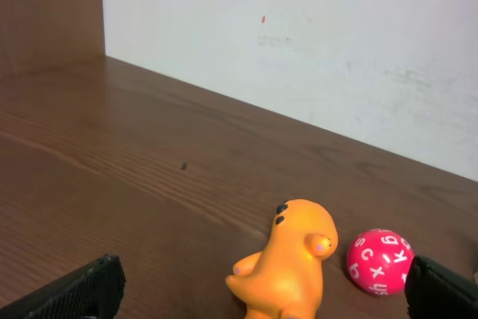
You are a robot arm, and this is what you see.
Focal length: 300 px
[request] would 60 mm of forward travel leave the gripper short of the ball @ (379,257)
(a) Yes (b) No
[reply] a
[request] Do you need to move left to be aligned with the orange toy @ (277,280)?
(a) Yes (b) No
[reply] b
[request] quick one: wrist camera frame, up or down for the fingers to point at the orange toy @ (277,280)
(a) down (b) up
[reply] a
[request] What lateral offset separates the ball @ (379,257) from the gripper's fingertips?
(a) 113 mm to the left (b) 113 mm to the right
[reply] b
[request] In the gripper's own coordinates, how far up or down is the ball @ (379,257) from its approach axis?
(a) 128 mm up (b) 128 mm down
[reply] b
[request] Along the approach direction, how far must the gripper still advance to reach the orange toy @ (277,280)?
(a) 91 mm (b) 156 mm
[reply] a
